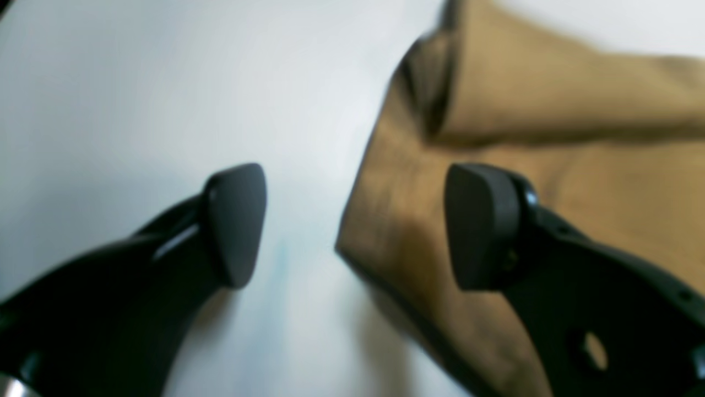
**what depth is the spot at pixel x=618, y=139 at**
Estimated at 6.7 in.

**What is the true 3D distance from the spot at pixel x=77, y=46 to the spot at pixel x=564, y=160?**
That's roughly 10.7 in.

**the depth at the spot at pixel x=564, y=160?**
I'd estimate 6.7 in.

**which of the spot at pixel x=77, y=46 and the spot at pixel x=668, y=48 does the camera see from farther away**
The spot at pixel x=668, y=48, I'd say.

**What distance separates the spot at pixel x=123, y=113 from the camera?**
I'd estimate 5.9 in.

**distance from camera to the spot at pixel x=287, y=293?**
Approximately 5.5 in.

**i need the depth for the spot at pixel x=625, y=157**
Approximately 6.8 in.

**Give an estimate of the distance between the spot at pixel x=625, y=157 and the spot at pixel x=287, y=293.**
They're about 8.0 in apart.

